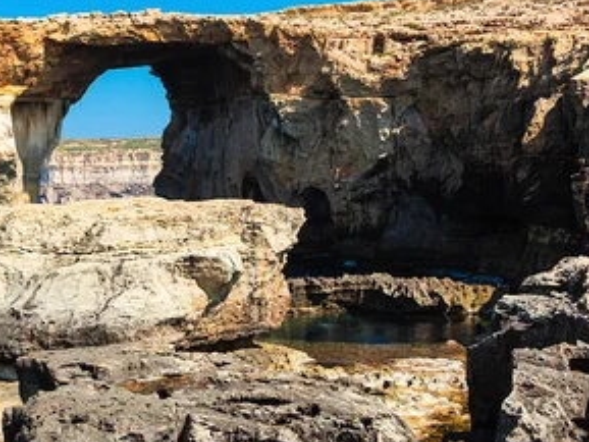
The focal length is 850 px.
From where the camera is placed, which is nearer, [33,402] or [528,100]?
[33,402]

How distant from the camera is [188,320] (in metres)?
17.9

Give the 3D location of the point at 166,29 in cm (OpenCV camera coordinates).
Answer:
(-568, -849, 3720)

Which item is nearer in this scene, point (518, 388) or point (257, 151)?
point (518, 388)

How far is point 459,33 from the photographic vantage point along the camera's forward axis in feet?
123

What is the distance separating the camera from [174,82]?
4954 cm

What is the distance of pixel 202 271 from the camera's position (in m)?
18.5

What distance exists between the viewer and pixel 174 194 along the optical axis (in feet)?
164

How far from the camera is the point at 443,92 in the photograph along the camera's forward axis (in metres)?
37.0

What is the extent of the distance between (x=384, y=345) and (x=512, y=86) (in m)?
14.0

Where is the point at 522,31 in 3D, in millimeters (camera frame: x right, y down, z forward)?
(9242, -7785, 36604)

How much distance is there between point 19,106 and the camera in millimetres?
39263

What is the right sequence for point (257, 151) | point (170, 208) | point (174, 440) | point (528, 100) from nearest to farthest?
point (174, 440), point (170, 208), point (528, 100), point (257, 151)

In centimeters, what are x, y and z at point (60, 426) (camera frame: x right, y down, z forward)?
(-223, 197, 788)

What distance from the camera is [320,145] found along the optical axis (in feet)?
129

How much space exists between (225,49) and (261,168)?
19.1 feet

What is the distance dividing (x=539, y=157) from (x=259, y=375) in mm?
22897

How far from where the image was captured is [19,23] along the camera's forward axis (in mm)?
36490

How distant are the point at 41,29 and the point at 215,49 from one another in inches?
329

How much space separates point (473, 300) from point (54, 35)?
21.5m

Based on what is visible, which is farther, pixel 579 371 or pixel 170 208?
pixel 170 208

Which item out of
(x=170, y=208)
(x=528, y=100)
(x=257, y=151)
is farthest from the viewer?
(x=257, y=151)

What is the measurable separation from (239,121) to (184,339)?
25895mm
